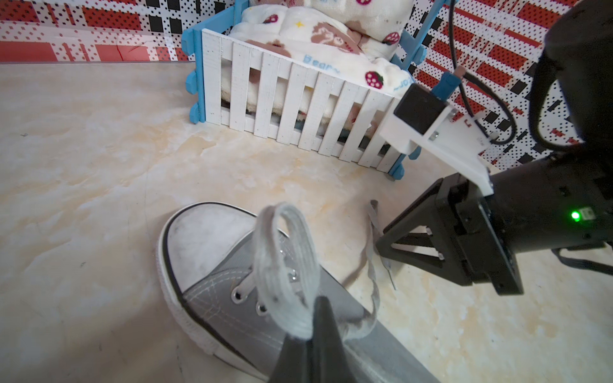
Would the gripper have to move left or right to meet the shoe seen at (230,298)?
Looks like left.
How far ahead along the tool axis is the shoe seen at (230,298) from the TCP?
1.0in ahead.
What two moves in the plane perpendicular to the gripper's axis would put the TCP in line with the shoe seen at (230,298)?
Move 1.8in left and 0.9in down.
